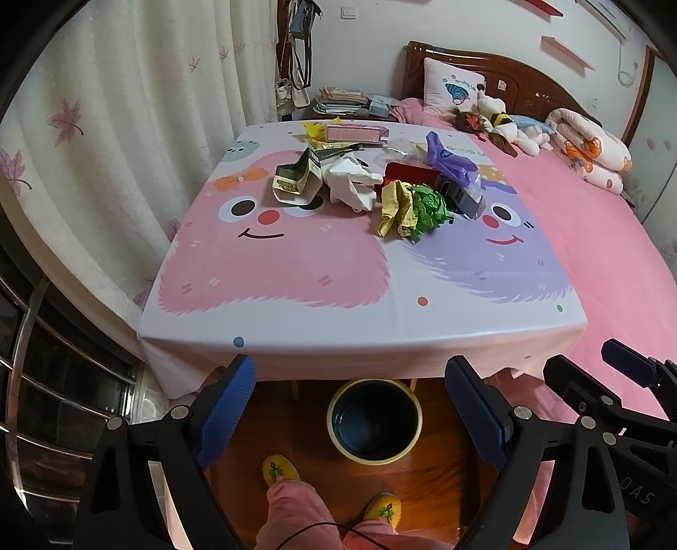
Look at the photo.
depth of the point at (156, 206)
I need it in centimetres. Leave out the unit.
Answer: 41.9
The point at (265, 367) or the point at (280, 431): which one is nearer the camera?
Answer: point at (265, 367)
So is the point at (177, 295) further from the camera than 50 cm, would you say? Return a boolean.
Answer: False
